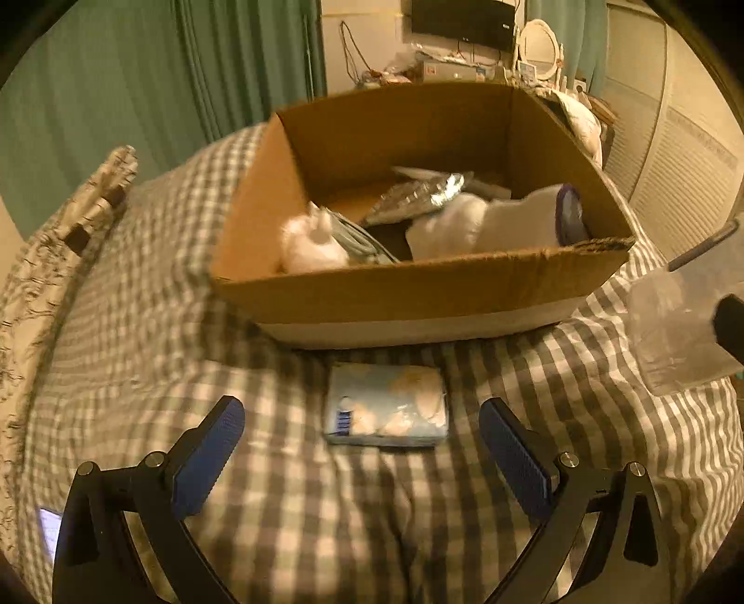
### the depth at the cardboard box at (x=331, y=152)?
About 23.7 cm

### Length of the light blue tissue pack at (x=375, y=405) (longest side)?
About 7.3 cm

### In three-dimensional space, how far apart are the cardboard box at (x=331, y=152) and the light blue tissue pack at (x=375, y=405)?
About 22.4 cm

